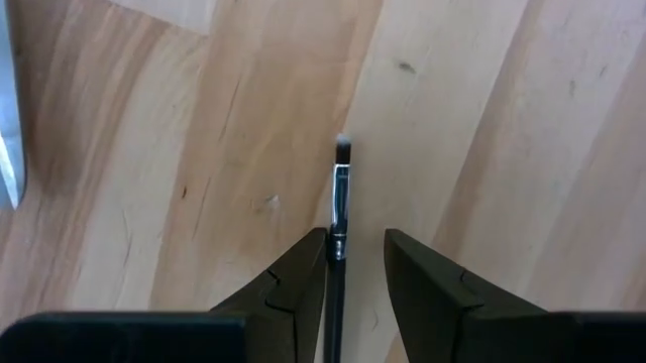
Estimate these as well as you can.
what is distance of the spot at pixel [48, 309] to the camera
Round it. -> 4in
What's the spatial distance between the spot at pixel [35, 155] and the spot at pixel [205, 101]? Round it. -> 2in
Range to the spot at pixel [196, 18]? Round it. -> 3in
How far away does the thin dark brush located at [339, 218] sit from the point where this was shot? Round it. -> 4in
How distant is the spot at pixel [196, 18] from the spot at pixel [48, 309]? Round it. -> 4in
Distance of the spot at pixel [69, 99] from the lens? Round it. -> 3in
